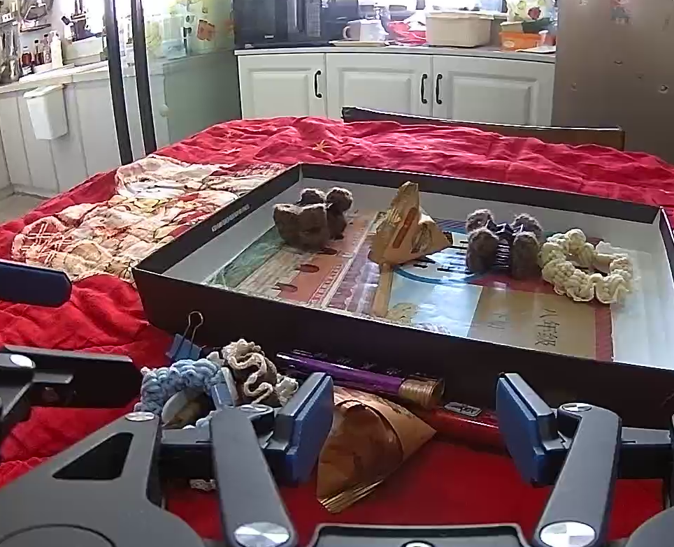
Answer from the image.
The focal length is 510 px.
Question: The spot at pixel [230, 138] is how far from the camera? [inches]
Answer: 28.5 inches

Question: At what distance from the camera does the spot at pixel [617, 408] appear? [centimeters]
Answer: 20.2 centimeters

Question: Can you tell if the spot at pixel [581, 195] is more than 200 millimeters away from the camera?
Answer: Yes

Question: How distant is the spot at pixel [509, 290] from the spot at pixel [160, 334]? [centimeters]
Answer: 22.3 centimeters

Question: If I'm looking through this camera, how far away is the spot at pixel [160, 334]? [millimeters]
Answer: 315 millimeters

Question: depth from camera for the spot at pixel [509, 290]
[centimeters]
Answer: 31.9 centimeters

